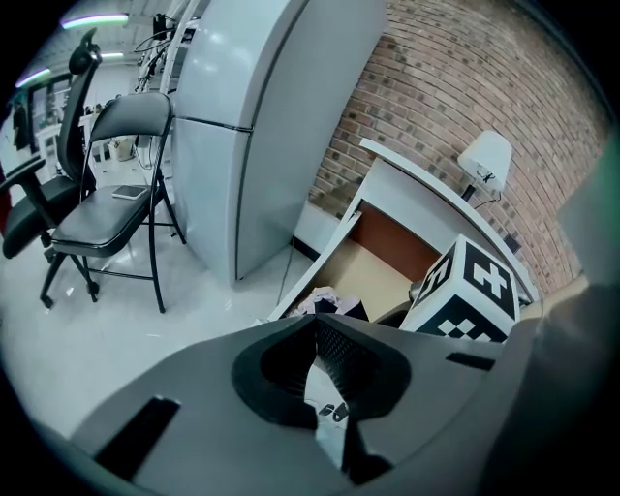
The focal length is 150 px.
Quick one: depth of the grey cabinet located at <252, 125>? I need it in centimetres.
approximately 28 cm
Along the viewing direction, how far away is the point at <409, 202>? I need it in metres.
approximately 0.22 m
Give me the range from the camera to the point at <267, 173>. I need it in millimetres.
approximately 441 mm
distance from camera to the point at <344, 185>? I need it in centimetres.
approximately 77 cm
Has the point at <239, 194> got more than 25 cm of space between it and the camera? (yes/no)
yes
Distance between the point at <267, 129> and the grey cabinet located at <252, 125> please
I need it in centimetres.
approximately 6 cm
